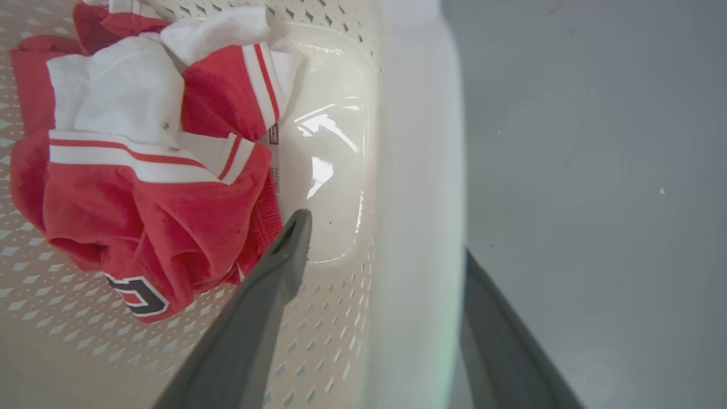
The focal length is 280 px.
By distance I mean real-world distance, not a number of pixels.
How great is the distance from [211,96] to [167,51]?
41 millimetres

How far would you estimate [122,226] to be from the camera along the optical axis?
0.163 metres

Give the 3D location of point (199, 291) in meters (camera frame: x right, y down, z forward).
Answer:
(-0.114, 0.063, 0.195)

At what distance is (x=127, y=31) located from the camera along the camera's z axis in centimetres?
18.8

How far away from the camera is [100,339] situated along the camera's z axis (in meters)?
0.174

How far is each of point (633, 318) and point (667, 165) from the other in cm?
11.9

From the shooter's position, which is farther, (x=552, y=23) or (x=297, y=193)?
(x=297, y=193)

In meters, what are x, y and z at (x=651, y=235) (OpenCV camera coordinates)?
(0.203, 0.023, 0.188)

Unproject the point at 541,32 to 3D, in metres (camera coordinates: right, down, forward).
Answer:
(0.111, -0.105, 0.168)

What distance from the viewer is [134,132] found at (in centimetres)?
15.4

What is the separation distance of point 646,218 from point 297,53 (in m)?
0.268

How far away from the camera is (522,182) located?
7.64 inches

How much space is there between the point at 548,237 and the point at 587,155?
0.201 feet

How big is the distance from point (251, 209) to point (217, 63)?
3.99 inches

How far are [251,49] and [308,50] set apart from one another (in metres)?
0.038

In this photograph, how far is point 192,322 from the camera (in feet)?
0.628

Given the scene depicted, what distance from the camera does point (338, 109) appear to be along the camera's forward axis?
0.207m

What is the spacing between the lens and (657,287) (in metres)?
0.196

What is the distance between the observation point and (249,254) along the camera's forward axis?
0.213m
